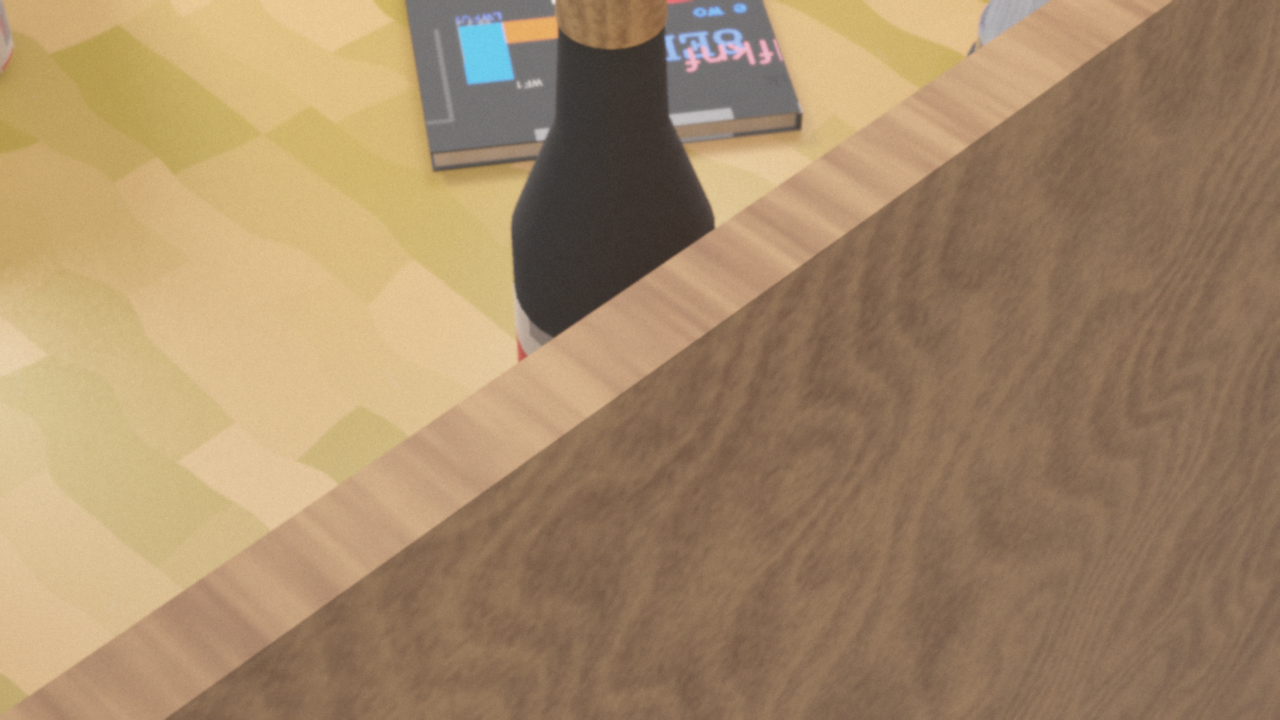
Tell me which of pixel [539, 24] and pixel [569, 236] sits nearer to the lens.
Pixel [569, 236] is closer.
Identify the one closer to the camera: pixel [296, 523] or pixel [502, 266].
Looks like pixel [296, 523].
depth from camera for pixel [809, 40]
Measure in centimeters.
90.5 cm, roughly.
Estimate how far from the lens pixel [759, 50] is. Measure in centimeters.
Around 88.4 cm.
how far pixel [569, 236] from pixel [539, 24]
Measure in centimeters.
The distance is about 31.8 cm.
Estimate the camera's range to pixel [501, 62]. Measure in centimeters.
Its depth is about 87.8 cm.
